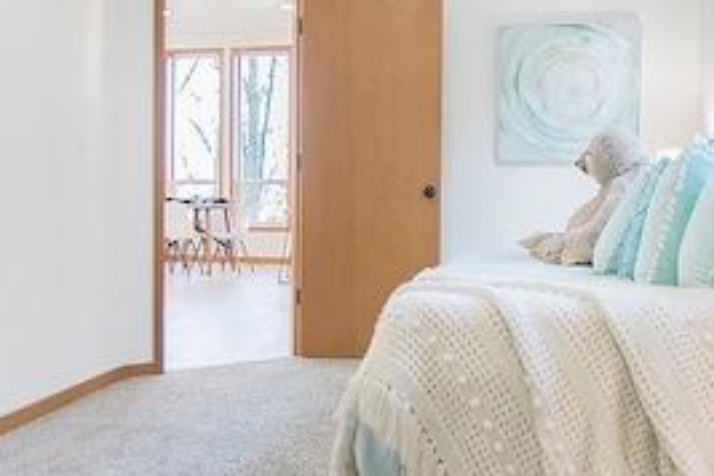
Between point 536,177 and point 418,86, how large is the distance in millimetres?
835

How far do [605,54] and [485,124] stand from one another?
2.44ft

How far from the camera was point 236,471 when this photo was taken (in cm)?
261

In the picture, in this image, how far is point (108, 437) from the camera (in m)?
2.98

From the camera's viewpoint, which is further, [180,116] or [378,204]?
[180,116]

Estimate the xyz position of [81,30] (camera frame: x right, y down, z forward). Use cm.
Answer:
(-117, -89, 353)

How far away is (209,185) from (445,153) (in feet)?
19.1

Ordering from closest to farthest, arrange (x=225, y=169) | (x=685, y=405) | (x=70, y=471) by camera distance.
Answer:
(x=685, y=405) → (x=70, y=471) → (x=225, y=169)

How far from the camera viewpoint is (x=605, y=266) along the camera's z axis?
7.87 ft

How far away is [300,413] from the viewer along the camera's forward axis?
10.8 feet

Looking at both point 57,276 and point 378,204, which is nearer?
point 57,276

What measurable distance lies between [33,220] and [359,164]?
5.78 ft

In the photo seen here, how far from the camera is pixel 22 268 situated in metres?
3.17

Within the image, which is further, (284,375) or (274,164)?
(274,164)

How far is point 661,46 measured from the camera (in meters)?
4.35

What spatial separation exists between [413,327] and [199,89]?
8.78 metres

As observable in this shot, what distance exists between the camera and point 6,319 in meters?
3.09

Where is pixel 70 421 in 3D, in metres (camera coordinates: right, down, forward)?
(-1.09, 0.70, 3.20)

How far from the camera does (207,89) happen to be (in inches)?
393

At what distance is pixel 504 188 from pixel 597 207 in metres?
1.70

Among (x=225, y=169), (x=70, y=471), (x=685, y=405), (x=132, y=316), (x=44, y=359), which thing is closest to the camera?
(x=685, y=405)

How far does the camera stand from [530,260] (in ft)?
9.14

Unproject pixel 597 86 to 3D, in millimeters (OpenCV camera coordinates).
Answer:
(1306, -823, 4411)
